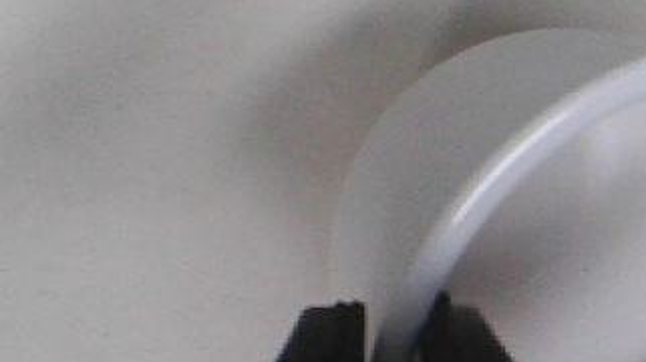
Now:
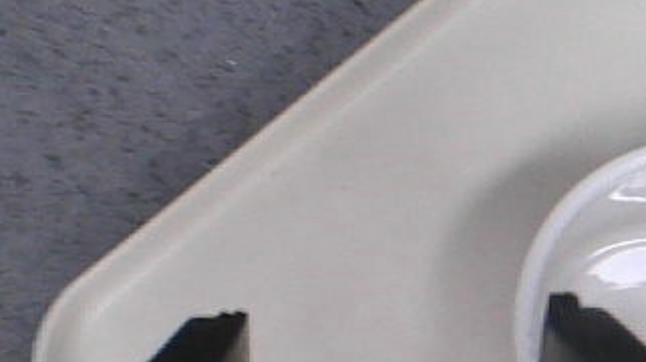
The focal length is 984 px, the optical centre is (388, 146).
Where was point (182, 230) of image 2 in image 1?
out of view
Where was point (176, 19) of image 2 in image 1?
out of view
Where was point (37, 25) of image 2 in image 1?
out of view
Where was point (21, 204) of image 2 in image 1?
out of view
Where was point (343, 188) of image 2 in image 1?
out of view
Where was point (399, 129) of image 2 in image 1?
out of view
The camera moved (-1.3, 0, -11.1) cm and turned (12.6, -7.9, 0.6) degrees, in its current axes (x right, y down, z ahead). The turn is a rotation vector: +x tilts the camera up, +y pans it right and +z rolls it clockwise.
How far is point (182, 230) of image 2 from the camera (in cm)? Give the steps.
In image 1: out of view, so can't triangulate
Depth ≈ 32.6 cm
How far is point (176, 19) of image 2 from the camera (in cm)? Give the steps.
In image 1: out of view, so can't triangulate
Depth ≈ 35.1 cm
